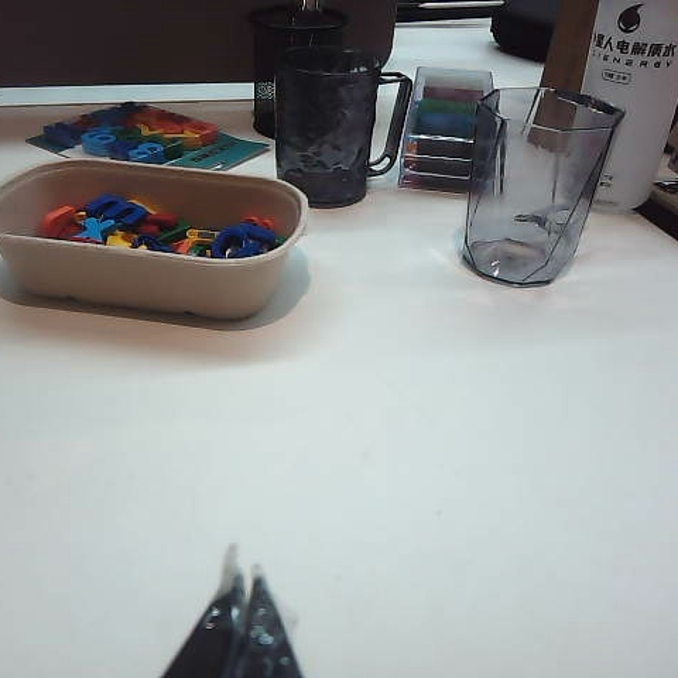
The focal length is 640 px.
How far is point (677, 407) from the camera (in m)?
0.32
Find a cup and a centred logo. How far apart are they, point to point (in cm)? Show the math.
Cup: pixel (543, 137), depth ≈ 34.7 cm
Centred logo: pixel (627, 21), depth ≈ 42.2 cm
Gap across the image ≈ 12.9 cm
Depth gap = 42.2 − 34.7 = 7.5 cm
Straight-line distance = √(gap across the image² + depth gap²) = √(12.9² + 7.5²) = 14.9 cm
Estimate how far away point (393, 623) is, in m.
0.22
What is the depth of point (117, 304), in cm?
36.6
